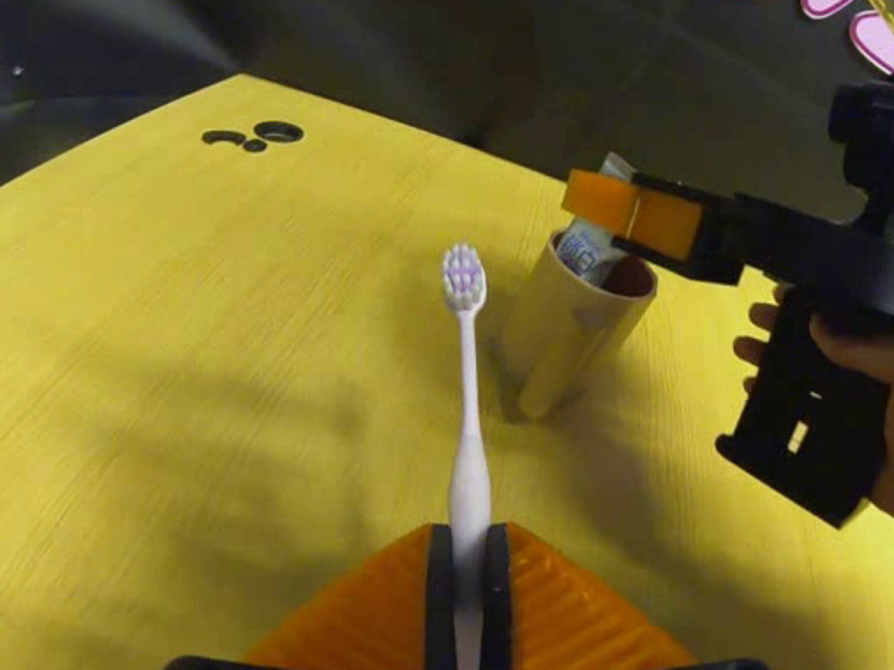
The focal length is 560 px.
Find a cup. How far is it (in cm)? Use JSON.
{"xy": [568, 323], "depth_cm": 31.2}
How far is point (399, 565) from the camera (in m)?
0.117
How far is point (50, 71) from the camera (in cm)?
48.7
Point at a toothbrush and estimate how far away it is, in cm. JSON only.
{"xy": [457, 270], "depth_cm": 17.7}
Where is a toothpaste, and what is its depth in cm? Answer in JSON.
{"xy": [584, 249], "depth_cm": 30.6}
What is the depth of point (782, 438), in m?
0.194
